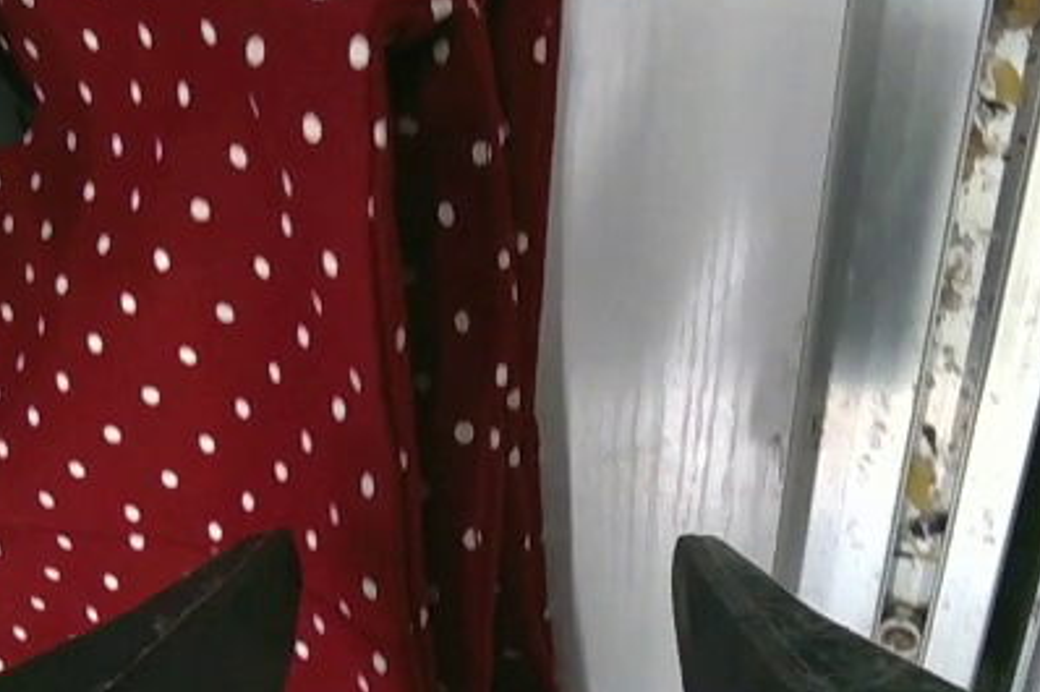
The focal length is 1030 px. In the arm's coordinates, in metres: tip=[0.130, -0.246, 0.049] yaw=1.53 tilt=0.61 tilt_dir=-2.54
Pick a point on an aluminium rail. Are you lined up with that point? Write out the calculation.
Aluminium rail: at (934, 322)
Where the gripper would land if lowered straight down: (573, 451)
Error right in the picture ≈ 0.056 m
Error up in the picture ≈ 0.029 m
Picture right, in the arm's axes = (cos(yaw), sin(yaw)) = (cos(1.53), sin(1.53)) = (0.041, 0.999)
Picture up, in the arm's axes = (-sin(yaw), cos(yaw)) = (-0.999, 0.041)
Move = error right × picture right + error up × picture up = 0.056 × (0.041, 0.999) + 0.029 × (-0.999, 0.041) = (-0.027, 0.057) m
Goal = tip + move = (0.130, -0.246) + (-0.027, 0.057) = (0.103, -0.189) m
Length of the move = √((-0.027)² + 0.057²) = 0.063 m
Lined up (within 0.02 m)? 0.063 ≥ 0.02, so no
